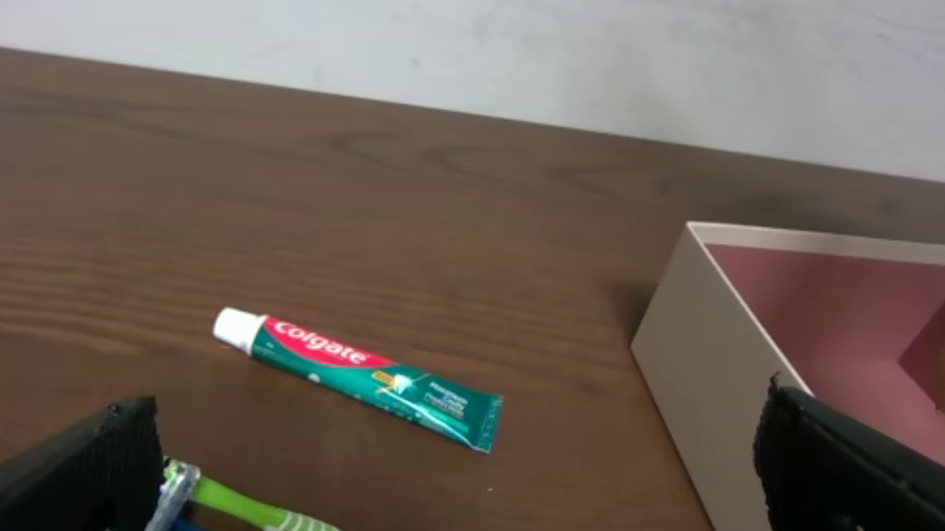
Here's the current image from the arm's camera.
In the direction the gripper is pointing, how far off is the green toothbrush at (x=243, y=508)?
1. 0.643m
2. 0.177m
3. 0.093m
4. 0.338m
3. 0.093m
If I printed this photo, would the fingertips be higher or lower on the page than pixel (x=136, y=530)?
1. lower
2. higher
2. higher
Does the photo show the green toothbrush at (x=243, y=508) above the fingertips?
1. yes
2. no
2. no
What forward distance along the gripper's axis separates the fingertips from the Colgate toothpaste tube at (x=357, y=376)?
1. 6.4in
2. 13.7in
1. 6.4in
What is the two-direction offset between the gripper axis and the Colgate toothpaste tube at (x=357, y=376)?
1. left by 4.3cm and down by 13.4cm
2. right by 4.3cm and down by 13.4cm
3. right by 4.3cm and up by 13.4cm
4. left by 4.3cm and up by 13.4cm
1. left by 4.3cm and down by 13.4cm
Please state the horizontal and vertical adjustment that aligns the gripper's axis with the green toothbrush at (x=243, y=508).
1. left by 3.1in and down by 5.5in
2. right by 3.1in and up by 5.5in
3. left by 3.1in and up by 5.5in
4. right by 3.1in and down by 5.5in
1. left by 3.1in and down by 5.5in
